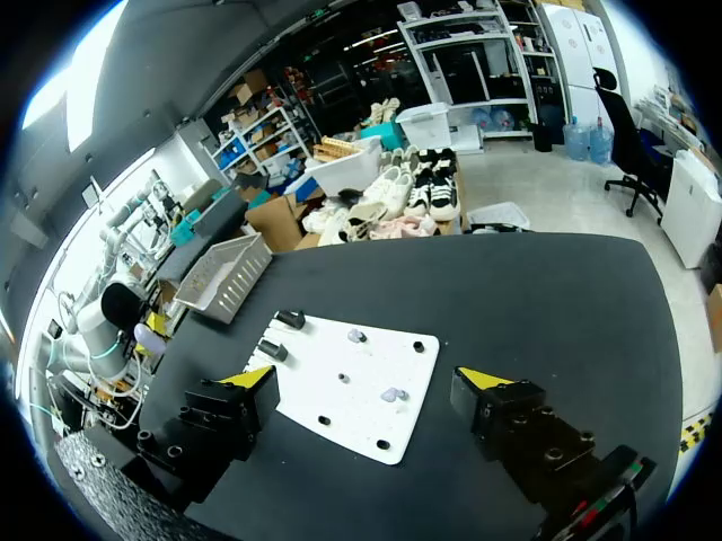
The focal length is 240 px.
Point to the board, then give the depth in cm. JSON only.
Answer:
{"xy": [337, 395], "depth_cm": 27.2}

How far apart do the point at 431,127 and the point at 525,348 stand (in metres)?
1.296

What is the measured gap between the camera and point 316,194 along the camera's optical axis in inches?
82.07

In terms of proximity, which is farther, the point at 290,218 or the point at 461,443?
the point at 290,218

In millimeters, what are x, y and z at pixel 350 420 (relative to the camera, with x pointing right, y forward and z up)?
(-18, 243, -160)

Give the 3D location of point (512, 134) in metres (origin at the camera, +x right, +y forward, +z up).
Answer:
(1.711, 1.984, 1.735)

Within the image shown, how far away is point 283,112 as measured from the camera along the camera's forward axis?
262.0cm

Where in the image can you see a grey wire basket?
(225, 277)

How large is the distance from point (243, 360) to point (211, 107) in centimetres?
558.3

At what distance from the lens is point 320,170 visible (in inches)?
46.77

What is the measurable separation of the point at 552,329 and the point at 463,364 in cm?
12.0

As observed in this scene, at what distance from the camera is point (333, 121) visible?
126.67 inches

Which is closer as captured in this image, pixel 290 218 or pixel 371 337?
pixel 371 337

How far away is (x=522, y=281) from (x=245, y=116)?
4306 mm

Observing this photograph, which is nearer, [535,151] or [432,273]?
[432,273]

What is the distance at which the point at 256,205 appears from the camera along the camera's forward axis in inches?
113.30

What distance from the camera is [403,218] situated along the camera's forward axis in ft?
2.572

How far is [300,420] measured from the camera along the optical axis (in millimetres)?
264

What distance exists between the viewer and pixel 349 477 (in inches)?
7.89
